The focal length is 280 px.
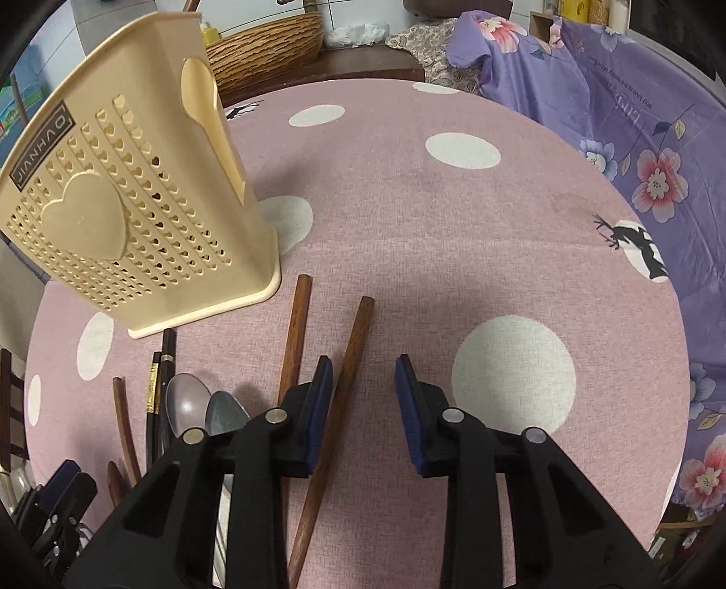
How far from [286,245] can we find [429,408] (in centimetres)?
13.7

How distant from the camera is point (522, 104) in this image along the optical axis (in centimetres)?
37.4

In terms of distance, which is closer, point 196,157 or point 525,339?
point 196,157

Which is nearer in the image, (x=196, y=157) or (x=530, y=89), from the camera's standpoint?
(x=196, y=157)

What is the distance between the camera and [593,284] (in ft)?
0.450

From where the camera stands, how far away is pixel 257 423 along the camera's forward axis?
0.237ft

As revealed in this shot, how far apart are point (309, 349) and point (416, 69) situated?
53.4 centimetres

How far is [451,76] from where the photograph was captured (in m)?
0.408

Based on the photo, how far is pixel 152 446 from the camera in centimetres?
10.8

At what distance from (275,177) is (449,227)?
0.508ft

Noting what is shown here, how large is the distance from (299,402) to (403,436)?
2.09 inches

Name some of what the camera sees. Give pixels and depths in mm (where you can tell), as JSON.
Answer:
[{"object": "spoons", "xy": [200, 408], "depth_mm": 115}, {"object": "holder", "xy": [123, 213]}]

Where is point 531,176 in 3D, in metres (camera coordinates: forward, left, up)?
(0.195, -0.145, 0.102)

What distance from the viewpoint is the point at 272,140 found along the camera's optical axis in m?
0.267

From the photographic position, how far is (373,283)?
0.155 meters

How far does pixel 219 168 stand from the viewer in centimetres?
9.5

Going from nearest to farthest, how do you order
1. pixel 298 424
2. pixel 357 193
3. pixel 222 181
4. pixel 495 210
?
1. pixel 298 424
2. pixel 222 181
3. pixel 495 210
4. pixel 357 193

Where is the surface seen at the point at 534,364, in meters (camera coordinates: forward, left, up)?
(0.120, -0.087, -0.036)
